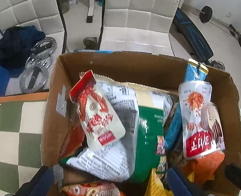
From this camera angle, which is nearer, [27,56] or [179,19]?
[27,56]

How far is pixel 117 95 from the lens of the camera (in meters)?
0.198

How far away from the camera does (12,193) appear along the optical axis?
0.671 feet

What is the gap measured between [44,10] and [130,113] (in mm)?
770

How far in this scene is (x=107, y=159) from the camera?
0.563 ft

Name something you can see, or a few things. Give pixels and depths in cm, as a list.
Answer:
- large green bag (143,135): 17.0 cm
- cardboard box (52,130): 18.8 cm
- red-and-white pouch (96,116): 19.2 cm

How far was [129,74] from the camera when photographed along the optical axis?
265 mm

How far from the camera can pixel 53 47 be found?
26.99 inches

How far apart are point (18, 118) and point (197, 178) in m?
0.385

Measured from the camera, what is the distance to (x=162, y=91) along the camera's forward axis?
24.8cm

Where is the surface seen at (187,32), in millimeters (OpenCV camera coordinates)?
(673, -689, 1247)

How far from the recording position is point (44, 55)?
0.664m

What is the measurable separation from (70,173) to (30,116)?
155 mm

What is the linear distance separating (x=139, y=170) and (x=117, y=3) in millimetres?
766

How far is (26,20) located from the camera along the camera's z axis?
608 millimetres

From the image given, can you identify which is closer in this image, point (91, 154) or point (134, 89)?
point (91, 154)

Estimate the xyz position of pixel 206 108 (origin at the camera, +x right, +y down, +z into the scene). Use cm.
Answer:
(16.5, 1.3, 24.2)

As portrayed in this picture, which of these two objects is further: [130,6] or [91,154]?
[130,6]
